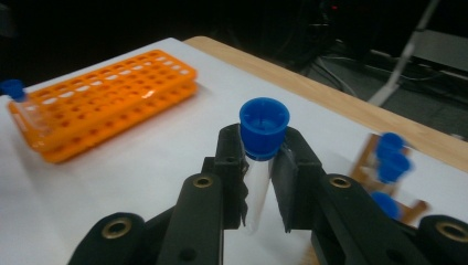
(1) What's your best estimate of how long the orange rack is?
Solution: 0.241 metres
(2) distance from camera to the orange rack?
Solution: 0.332 metres
